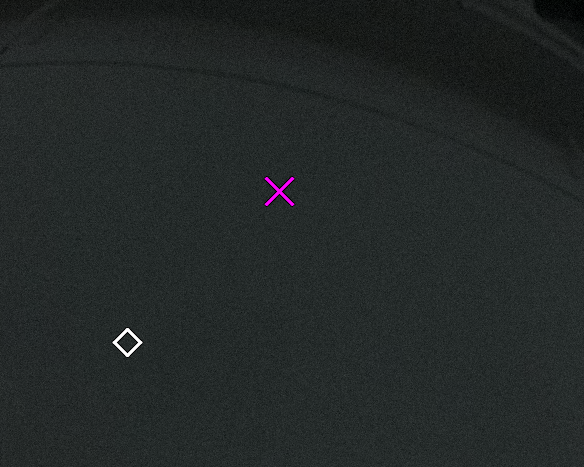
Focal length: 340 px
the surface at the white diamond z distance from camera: 52.7 cm
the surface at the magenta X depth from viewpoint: 78.4 cm
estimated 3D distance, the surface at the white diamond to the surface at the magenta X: 44.5 cm
